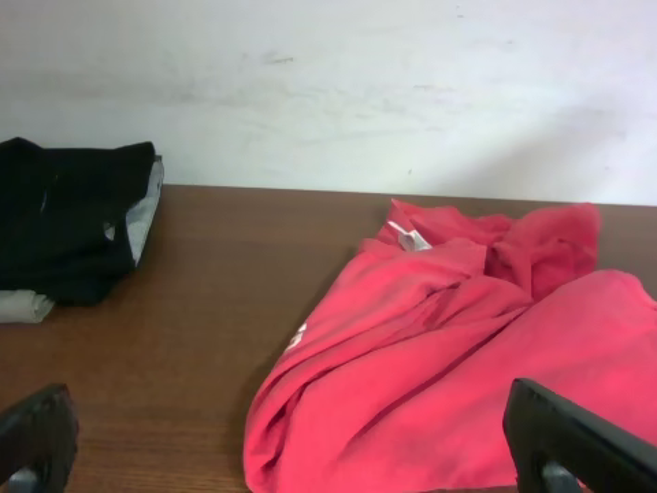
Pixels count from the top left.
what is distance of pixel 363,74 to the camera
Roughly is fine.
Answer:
Looks like 56 centimetres.
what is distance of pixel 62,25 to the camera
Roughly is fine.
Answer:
Looks like 51 centimetres.
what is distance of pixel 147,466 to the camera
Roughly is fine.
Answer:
Looks like 25 centimetres.
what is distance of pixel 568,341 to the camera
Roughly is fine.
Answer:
Looks like 34 centimetres.
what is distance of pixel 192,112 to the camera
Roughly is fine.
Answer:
Looks like 57 centimetres.
